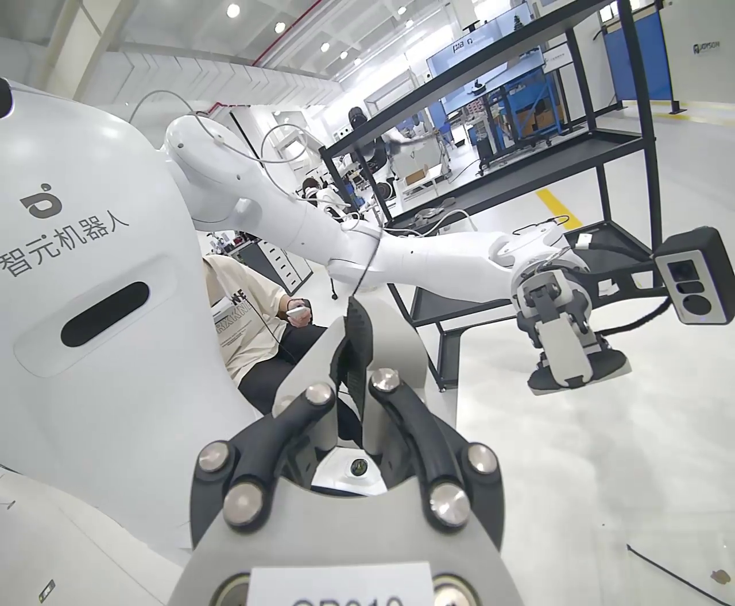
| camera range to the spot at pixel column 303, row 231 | 16.8 inches. |
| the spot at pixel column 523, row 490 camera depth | 12.1 inches. |
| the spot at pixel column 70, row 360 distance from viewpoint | 7.4 inches. |
